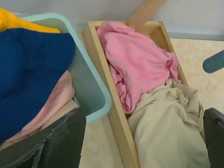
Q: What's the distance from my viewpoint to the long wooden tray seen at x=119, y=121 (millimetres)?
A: 590 mm
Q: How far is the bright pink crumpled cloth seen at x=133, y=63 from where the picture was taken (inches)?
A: 25.5 in
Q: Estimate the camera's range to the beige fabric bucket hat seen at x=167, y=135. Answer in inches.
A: 22.9 in
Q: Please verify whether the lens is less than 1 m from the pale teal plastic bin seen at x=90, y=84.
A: yes
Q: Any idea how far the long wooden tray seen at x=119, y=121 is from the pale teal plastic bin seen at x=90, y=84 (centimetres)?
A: 12.8 cm
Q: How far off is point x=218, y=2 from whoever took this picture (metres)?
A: 0.775 m
